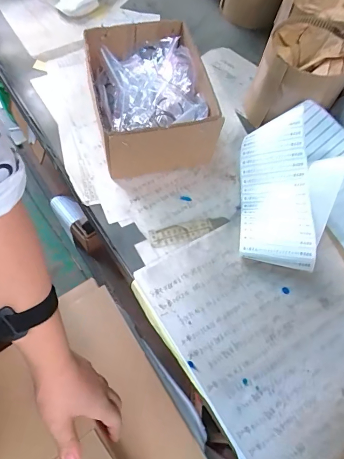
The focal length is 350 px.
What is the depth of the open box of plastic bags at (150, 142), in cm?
49.0
